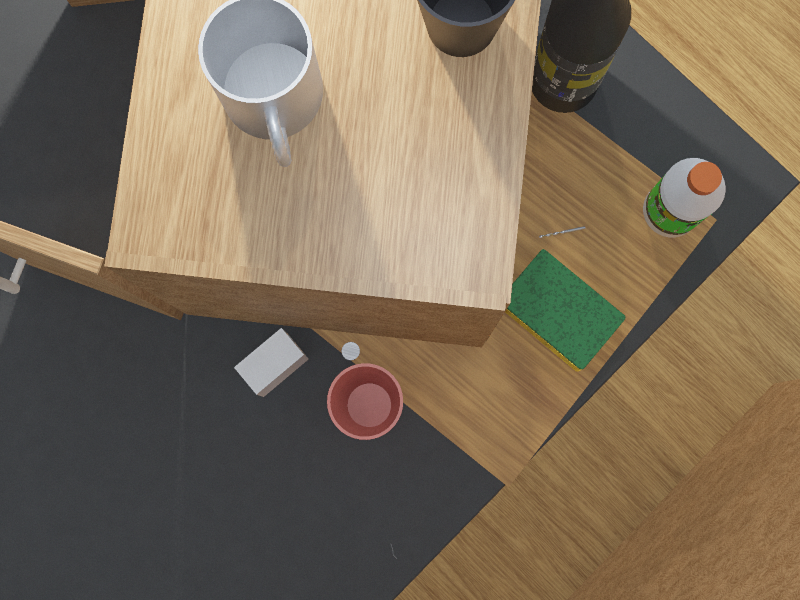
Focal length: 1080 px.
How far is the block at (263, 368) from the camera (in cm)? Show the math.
Real size: about 6.4 cm
Opposite edges: (247, 383), (295, 343)
Size in pixels = sqrt((295 - 247)^2 + (383 - 343)^2) = 62 px
Depth = focal length * real size / size in pixels = 1080 * 6.4 / 62 = 111.5 cm
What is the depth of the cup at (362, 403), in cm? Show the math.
Real size: about 7.4 cm
Opposite edges: (338, 428), (391, 375)
Size in pixels = sqrt((391 - 338)^2 + (428 - 375)^2) = 75 px
Depth = focal length * real size / size in pixels = 1080 * 7.4 / 75 = 106.6 cm
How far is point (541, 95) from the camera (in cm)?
116.9
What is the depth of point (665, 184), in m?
1.073
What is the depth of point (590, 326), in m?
1.122
